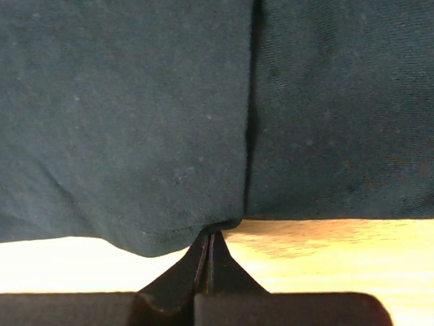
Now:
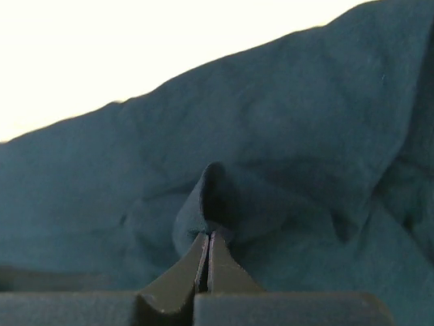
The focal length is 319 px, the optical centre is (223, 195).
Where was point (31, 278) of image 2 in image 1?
out of view
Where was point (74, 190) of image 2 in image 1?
out of view
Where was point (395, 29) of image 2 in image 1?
out of view
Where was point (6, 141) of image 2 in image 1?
out of view
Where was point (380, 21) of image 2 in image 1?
out of view
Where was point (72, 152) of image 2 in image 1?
out of view
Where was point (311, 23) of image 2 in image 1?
out of view
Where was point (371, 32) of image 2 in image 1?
out of view
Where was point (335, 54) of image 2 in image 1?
out of view
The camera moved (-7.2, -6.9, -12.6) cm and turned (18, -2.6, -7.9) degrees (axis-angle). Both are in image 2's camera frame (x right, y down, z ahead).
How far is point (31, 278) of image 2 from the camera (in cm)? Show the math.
In image 1: out of view, so can't triangulate
Depth by eye ≈ 21.4 cm
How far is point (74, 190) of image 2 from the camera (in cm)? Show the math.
In image 1: out of view, so can't triangulate
Depth by eye ≈ 34.0 cm
